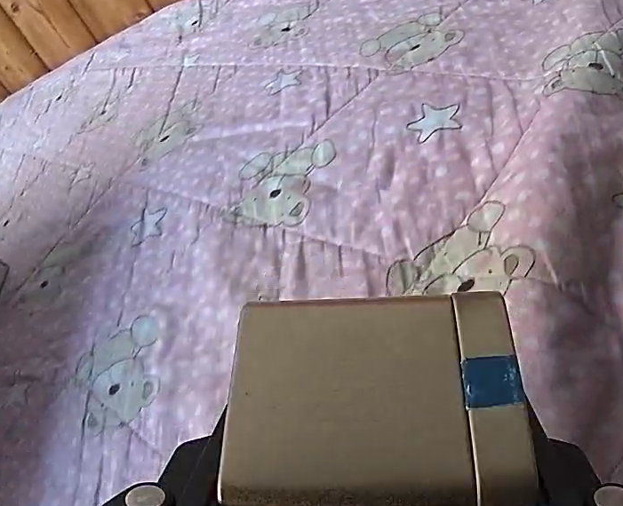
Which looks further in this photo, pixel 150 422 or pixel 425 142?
pixel 425 142

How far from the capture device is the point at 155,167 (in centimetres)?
35.4

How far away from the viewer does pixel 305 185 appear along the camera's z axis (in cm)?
28.2

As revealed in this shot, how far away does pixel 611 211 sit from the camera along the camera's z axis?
0.635 ft

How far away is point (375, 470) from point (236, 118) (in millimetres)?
299

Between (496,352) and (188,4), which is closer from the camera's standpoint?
(496,352)

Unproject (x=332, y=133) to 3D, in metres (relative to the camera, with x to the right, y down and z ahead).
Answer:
(0.011, -0.066, 0.298)

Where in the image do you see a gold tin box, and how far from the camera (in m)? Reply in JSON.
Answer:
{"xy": [371, 423], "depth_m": 0.087}

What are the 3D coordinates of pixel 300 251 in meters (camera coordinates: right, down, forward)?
(-0.005, -0.001, 0.256)

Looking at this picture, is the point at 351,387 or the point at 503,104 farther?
the point at 503,104

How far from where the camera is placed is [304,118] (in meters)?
0.32

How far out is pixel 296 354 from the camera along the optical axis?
0.321ft

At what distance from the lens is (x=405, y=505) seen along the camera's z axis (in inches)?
3.05

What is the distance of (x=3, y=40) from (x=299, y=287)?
60.6cm

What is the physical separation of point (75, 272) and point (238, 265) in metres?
0.13

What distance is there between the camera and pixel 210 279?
10.60 inches

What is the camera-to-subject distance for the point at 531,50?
276mm

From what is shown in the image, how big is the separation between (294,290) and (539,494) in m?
0.17
